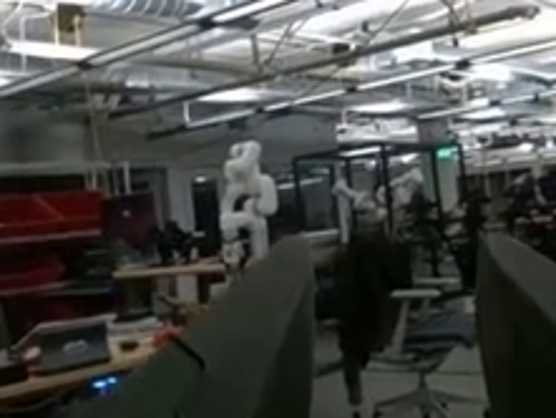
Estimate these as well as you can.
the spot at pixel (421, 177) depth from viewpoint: 4.9 meters
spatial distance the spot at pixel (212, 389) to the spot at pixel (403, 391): 4.6 meters
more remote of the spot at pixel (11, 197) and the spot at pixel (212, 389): The spot at pixel (11, 197)
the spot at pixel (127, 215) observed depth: 5.1 meters
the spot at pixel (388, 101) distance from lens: 5.1 meters
